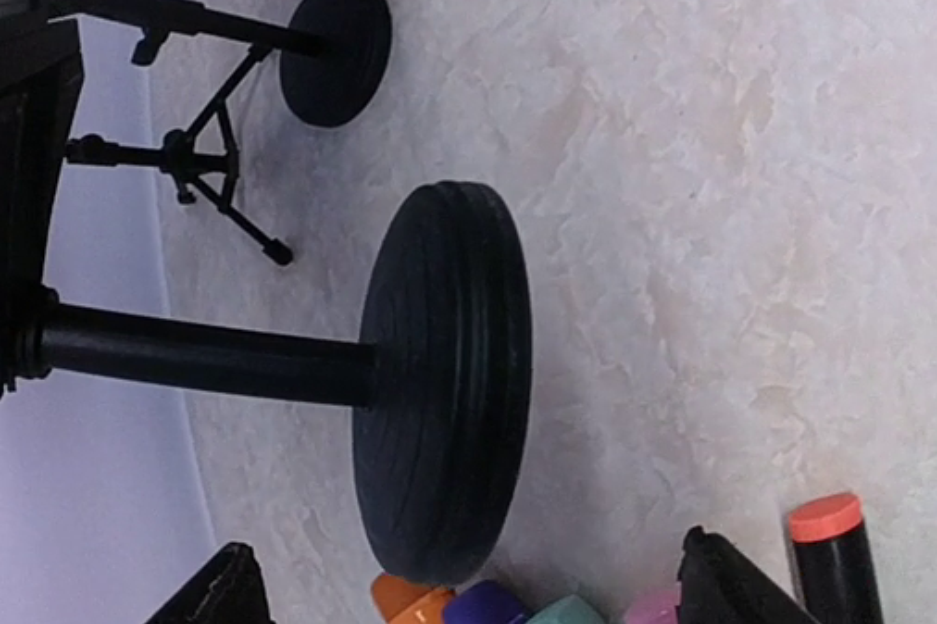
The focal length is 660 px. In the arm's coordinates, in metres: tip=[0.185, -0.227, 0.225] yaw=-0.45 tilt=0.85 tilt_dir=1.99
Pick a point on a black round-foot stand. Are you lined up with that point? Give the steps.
Black round-foot stand: at (328, 87)
Spot straight below the gripper: (796, 377)
Gap right in the picture ≈ -0.296 m
Gap up in the picture ≈ 0.186 m
Picture right, in the arm's axes = (cos(yaw), sin(yaw)) = (cos(-0.45), sin(-0.45)) = (0.900, -0.435)
Picture up, in the arm's axes = (-sin(yaw), cos(yaw)) = (0.435, 0.900)
Move = gap right × picture right + gap up × picture up = -0.296 × (0.900, -0.435) + 0.186 × (0.435, 0.900) = (-0.185, 0.296) m
Target = tip + move = (0.185, -0.227) + (-0.185, 0.296) = (0.000, 0.069) m
Length of the move = √((-0.185)² + 0.296²) = 0.349 m
Lined up (within 0.02 m)? 0.349 ≥ 0.02, so no
